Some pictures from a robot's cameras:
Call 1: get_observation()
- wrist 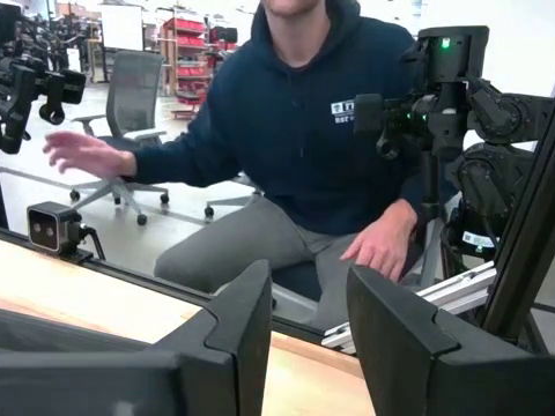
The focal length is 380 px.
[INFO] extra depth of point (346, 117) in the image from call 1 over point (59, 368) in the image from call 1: 0.686 m
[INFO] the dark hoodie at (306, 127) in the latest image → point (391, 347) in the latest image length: 0.711 m
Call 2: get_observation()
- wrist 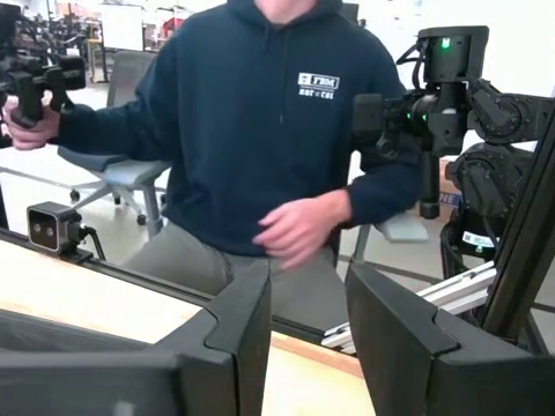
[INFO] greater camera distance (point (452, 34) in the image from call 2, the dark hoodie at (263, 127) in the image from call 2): the dark hoodie at (263, 127) in the image from call 2
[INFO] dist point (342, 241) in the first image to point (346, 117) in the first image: 0.303 m
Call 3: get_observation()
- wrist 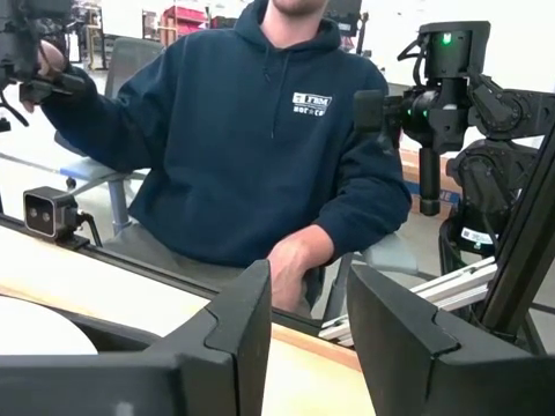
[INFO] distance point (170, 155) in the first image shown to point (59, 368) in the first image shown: 0.874 m
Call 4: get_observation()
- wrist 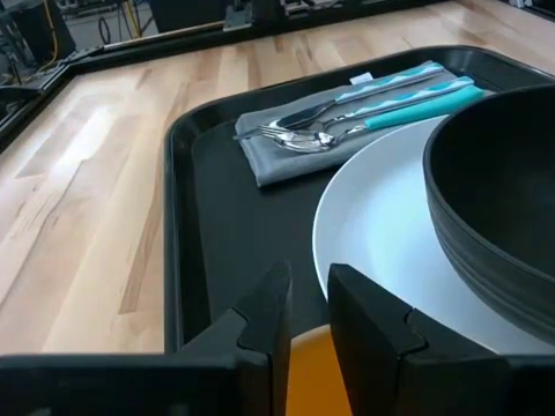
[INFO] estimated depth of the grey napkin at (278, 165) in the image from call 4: 0.268 m
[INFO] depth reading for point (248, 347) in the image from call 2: 0.066 m
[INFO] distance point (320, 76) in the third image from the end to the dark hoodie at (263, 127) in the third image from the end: 0.132 m
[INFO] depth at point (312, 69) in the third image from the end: 0.637 m
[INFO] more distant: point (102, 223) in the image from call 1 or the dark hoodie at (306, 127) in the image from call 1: point (102, 223) in the image from call 1
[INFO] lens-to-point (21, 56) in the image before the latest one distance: 0.460 m
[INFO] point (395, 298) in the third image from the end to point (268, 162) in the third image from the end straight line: 0.609 m
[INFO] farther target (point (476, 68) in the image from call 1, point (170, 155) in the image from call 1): point (170, 155) in the image from call 1
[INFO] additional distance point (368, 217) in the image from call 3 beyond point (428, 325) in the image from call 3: 0.604 m
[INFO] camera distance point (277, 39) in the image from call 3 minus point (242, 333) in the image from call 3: 0.596 m
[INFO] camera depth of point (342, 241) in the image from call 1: 0.889 m
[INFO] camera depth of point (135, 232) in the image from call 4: 0.251 m
